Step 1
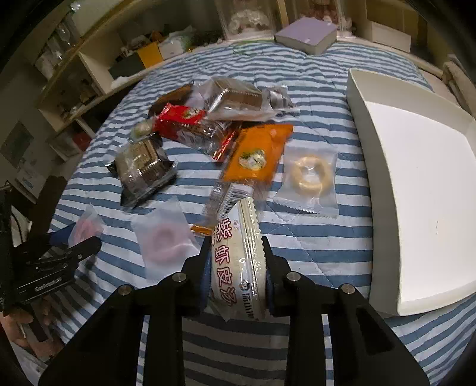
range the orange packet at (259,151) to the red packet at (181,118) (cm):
11
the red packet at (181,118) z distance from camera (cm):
20
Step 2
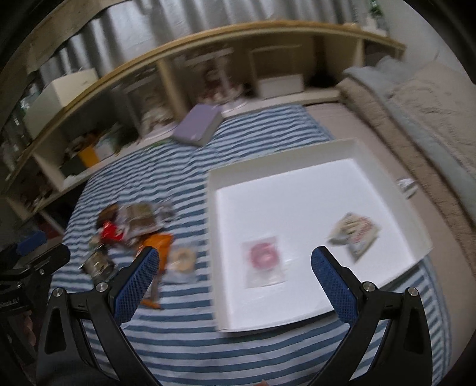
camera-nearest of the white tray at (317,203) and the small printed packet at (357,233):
small printed packet
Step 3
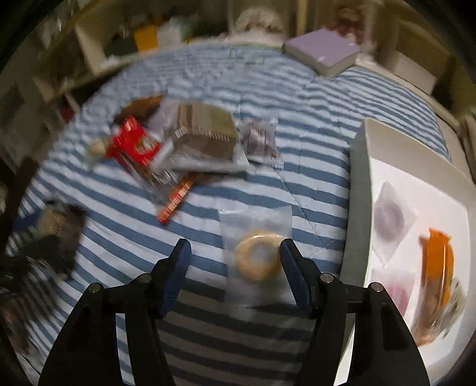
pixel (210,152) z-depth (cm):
14
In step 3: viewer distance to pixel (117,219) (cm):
15
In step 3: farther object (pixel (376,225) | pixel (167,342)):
pixel (376,225)
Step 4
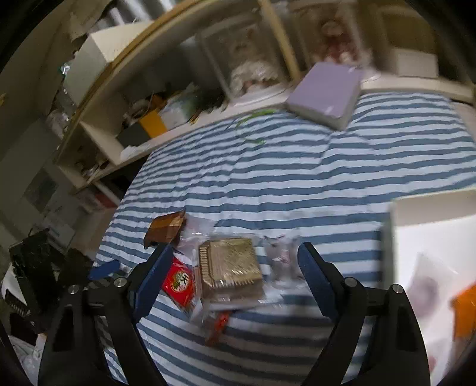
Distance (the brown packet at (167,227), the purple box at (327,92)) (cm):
31
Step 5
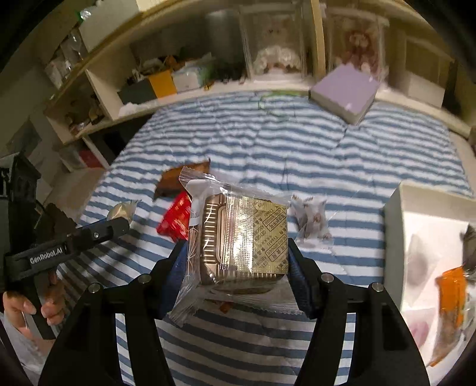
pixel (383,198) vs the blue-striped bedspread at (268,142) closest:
pixel (383,198)
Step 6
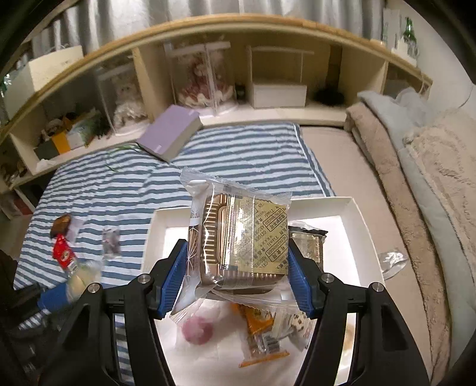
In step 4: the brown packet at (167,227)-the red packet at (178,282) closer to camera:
red packet
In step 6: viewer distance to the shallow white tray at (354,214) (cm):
24
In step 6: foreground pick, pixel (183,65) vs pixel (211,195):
pixel (211,195)
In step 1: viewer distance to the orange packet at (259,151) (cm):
16
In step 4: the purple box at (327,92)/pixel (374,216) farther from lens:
purple box at (327,92)
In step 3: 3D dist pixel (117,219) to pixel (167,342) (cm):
12
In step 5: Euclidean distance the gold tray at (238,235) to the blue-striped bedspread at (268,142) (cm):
20
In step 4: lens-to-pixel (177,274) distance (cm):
17
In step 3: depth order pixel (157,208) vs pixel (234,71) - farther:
pixel (234,71)
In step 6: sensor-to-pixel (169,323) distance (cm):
19
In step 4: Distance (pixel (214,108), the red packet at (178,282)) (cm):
44
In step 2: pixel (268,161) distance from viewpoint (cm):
33
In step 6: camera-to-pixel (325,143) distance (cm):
42
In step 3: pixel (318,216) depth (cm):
14
